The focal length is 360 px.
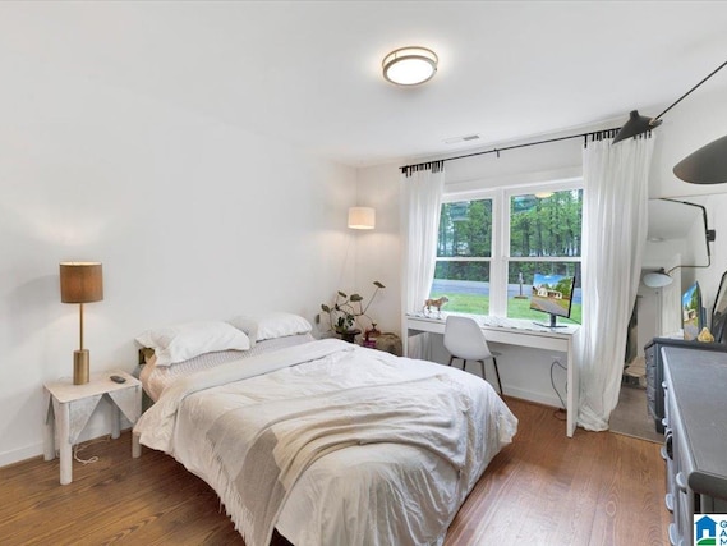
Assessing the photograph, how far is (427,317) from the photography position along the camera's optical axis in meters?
3.82

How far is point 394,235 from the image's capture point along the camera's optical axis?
439 centimetres

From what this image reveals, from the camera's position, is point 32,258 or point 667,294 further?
point 667,294

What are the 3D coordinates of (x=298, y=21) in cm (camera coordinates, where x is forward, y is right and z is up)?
(183, -33, 129)

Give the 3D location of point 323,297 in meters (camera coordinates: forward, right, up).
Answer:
(4.31, -0.47, -0.29)

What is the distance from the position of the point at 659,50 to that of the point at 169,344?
3.60m

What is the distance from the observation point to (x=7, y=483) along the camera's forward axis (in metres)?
2.11

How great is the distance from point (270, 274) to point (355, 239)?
140 centimetres

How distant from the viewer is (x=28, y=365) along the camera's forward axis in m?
2.34

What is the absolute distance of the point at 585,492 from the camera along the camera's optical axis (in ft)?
6.84

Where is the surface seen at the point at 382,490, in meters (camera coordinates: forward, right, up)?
(1.37, 0.07, -0.83)

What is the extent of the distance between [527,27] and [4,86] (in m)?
3.07

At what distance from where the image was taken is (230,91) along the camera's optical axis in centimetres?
263

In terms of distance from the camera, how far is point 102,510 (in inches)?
75.1

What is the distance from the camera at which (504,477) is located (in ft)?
7.36

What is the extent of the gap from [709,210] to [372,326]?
333cm

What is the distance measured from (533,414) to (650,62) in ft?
9.04

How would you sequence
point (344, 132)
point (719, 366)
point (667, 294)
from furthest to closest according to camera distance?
1. point (344, 132)
2. point (667, 294)
3. point (719, 366)

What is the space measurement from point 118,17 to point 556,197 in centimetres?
353

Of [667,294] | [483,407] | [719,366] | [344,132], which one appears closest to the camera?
[719,366]

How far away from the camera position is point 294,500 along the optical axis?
56.1 inches

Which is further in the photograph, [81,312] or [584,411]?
[584,411]

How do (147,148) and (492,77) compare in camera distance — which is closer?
(492,77)
